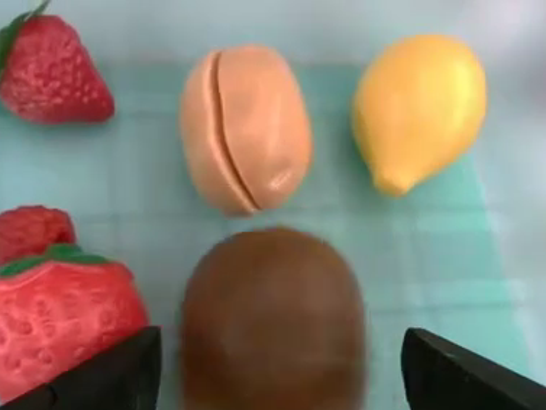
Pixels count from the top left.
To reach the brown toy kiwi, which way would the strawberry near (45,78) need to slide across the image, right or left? right
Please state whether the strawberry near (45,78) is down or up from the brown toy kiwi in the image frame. up
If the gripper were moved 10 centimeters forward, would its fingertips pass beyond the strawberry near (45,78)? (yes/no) yes
